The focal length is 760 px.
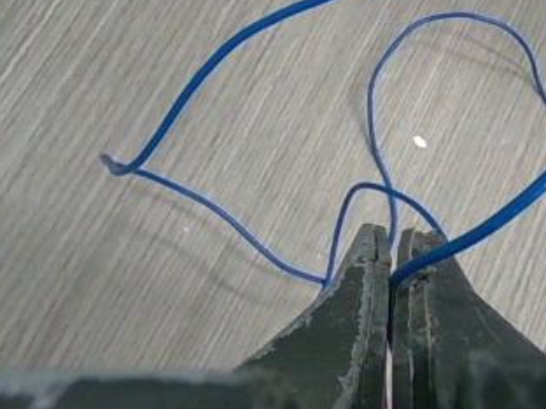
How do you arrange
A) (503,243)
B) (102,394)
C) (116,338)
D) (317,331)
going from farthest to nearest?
(503,243) > (116,338) > (317,331) > (102,394)

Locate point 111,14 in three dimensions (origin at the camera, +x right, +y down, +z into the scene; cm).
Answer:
(-5.9, -7.1, 29.2)

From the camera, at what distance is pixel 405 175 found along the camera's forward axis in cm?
29.9

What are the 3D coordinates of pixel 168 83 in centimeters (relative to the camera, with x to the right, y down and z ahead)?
(-3.7, -4.6, 29.1)

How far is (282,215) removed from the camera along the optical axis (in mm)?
290

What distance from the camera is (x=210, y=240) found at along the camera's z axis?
28.5 centimetres

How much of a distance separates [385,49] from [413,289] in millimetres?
212

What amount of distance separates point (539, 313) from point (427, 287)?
8.39 inches

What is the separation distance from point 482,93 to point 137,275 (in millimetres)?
154

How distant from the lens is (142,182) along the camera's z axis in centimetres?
28.5

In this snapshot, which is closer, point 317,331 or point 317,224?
point 317,331

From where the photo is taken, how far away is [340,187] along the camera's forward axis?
0.295 meters

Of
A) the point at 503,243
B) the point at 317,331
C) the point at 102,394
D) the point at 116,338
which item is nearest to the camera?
the point at 102,394

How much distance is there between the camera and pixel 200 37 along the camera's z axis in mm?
295

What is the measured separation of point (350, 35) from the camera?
0.304m

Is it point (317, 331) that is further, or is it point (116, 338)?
point (116, 338)

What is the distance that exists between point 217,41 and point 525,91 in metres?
0.131

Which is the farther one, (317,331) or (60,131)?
(60,131)

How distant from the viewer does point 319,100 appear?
0.298 m

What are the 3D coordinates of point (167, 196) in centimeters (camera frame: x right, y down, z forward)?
(-3.7, -0.3, 28.6)

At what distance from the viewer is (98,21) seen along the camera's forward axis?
0.954ft

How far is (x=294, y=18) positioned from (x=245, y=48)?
24 mm
